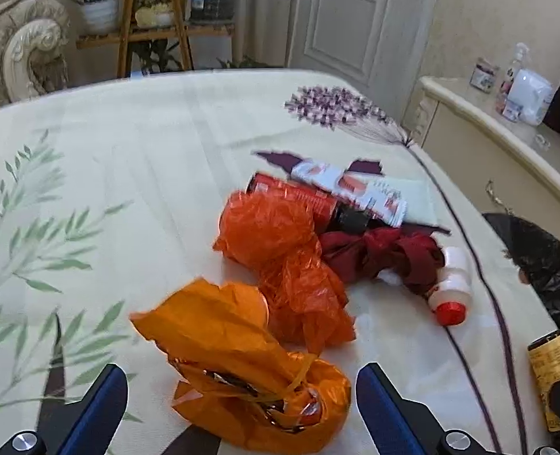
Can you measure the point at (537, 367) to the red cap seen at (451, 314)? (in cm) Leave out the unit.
6.7
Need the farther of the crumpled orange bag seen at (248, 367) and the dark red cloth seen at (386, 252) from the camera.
dark red cloth
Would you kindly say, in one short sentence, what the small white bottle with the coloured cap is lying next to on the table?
It is lying next to the dark red cloth.
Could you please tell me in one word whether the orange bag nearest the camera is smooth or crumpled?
Crumpled
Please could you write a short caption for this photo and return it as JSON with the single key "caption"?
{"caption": "Crumpled orange bags and assorted small items on a table with a leafy floral cloth"}
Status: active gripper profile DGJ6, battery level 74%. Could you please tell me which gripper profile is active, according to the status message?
Profile DGJ6
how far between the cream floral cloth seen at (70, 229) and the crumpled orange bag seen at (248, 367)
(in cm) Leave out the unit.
15.2
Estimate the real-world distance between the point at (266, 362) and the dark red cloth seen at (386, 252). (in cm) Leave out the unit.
9.6
